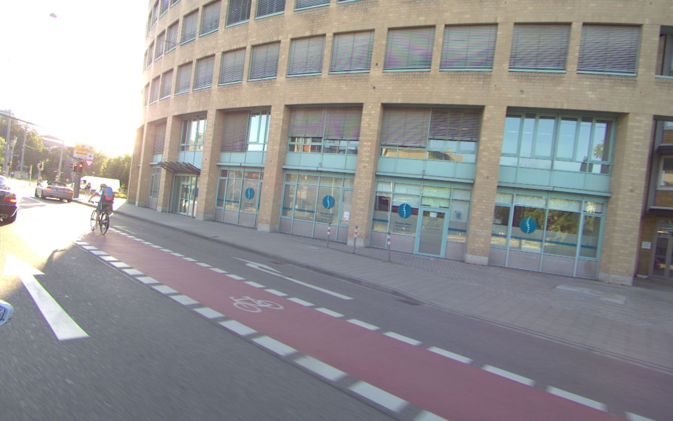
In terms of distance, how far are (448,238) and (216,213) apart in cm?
1438

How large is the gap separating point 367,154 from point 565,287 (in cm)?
960

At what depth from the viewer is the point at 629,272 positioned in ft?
45.8

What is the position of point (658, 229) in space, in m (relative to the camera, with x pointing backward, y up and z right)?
(-18.93, -0.52, 17.56)

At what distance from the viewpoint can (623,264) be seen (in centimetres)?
1397

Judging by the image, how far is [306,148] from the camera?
21.8 meters

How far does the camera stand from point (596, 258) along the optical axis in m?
14.9

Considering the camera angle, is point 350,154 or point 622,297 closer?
point 622,297

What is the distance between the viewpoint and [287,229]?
63.4ft

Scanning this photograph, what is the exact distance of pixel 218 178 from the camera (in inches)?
876

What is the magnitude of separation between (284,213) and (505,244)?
11.4m

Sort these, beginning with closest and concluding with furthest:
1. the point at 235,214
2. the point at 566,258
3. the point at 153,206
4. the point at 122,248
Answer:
the point at 122,248 < the point at 566,258 < the point at 235,214 < the point at 153,206

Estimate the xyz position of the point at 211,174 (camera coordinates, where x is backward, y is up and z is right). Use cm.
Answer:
(-2185, 275, -799)

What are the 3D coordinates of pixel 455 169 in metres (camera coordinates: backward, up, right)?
(-16.11, 2.27, 5.45)

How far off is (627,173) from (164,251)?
17.4m

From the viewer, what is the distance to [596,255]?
14.9 meters

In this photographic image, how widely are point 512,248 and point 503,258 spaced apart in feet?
1.90

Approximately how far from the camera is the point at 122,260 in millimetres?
7742

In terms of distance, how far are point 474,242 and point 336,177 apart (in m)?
7.41

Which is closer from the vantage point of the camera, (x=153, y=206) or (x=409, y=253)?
(x=409, y=253)

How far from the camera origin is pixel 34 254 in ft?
23.0

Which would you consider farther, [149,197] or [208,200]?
[149,197]

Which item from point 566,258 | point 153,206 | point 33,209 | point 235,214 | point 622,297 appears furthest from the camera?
point 153,206
